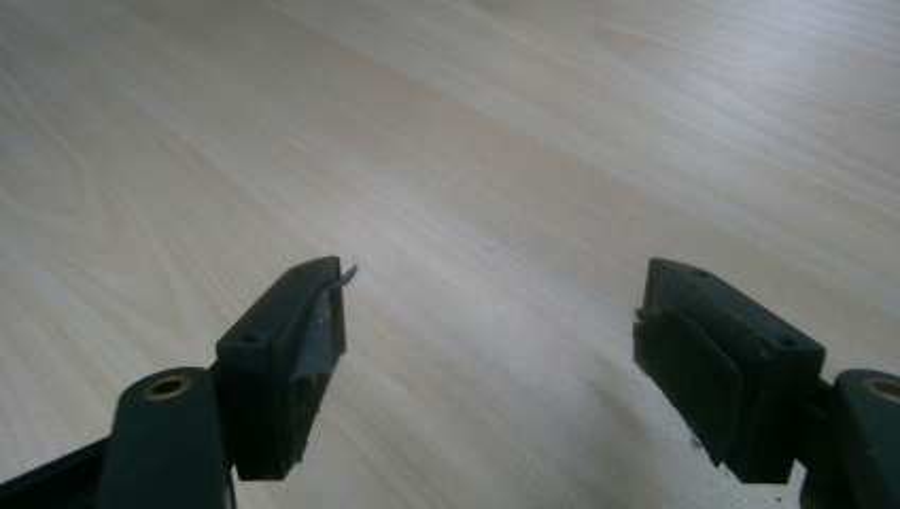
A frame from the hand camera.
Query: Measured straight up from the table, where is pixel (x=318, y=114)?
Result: 0 mm
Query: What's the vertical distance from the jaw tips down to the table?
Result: 28 mm
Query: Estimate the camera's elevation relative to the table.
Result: 129 mm
